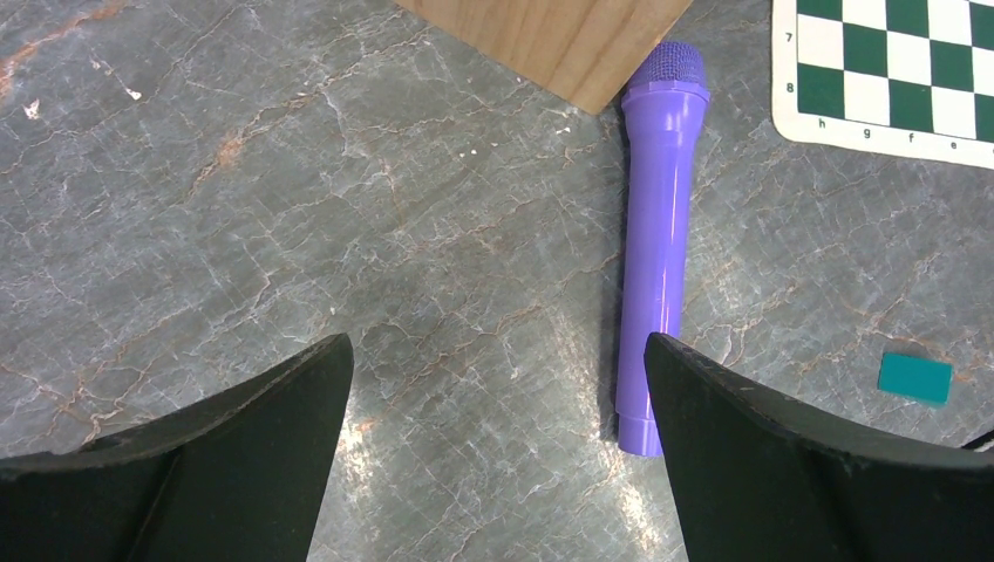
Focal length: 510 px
Question: Relative to the gripper, is the checkered board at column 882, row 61 on the left?
[A] Yes [B] No
Answer: B

Question: What distance lies between the purple toy microphone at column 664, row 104 and the tips of the gripper?
[A] 0.198 meters [B] 1.743 meters [C] 0.843 meters [D] 0.408 meters
Answer: A

Question: Measured only along the gripper's pointing direction, how far away from the fingertips is the checkered board?
[A] 0.534 meters [B] 0.272 meters [C] 0.381 meters [D] 0.194 meters
Answer: B

